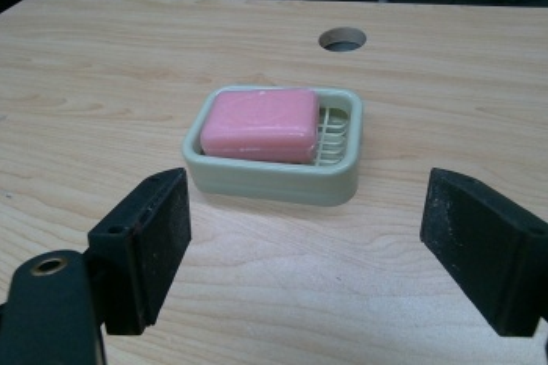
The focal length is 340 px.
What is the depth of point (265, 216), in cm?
23.1
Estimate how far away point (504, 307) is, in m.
0.07
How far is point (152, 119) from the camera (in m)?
0.31
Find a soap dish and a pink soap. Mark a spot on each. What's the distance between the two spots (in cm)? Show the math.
Soap dish: at (318, 184), depth ≈ 21.5 cm
Pink soap: at (260, 126), depth ≈ 22.3 cm
Offset in the image plane ≈ 5.3 cm
Depth offset = 22.3 - 21.5 = 0.8 cm
Straight-line distance = √(offset in the image plane² + depth offset²) = √(5.3² + 0.8²) = 5.4 cm
